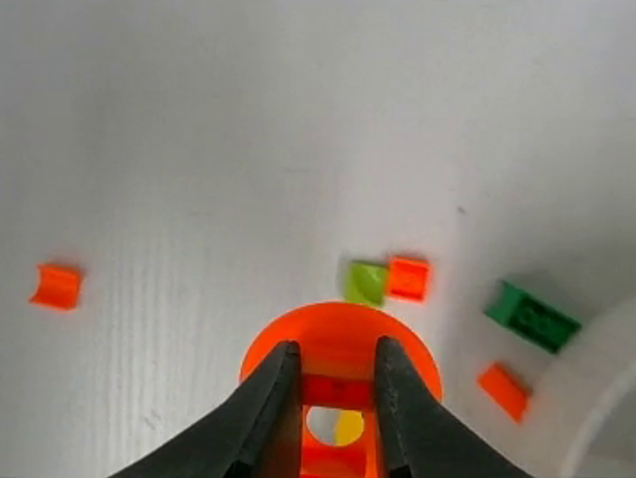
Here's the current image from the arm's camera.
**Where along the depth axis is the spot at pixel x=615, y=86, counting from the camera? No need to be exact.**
27 cm

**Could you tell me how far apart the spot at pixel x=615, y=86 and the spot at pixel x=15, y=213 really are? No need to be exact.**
25 cm

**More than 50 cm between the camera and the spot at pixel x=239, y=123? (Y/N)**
N

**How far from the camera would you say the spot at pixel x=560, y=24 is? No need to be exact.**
27 cm

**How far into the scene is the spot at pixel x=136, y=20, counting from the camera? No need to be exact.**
29 cm

